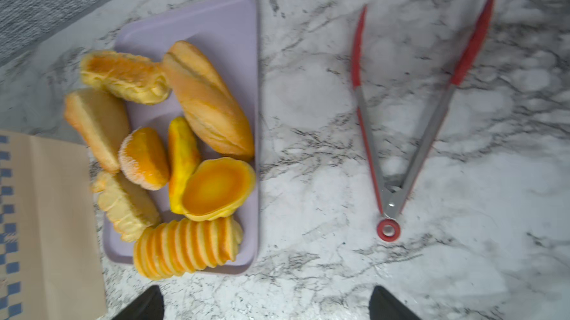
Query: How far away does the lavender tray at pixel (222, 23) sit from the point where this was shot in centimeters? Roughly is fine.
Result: 33
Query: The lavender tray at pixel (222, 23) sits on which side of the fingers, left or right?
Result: left
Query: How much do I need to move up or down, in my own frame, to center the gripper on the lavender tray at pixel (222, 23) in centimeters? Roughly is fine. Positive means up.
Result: 14
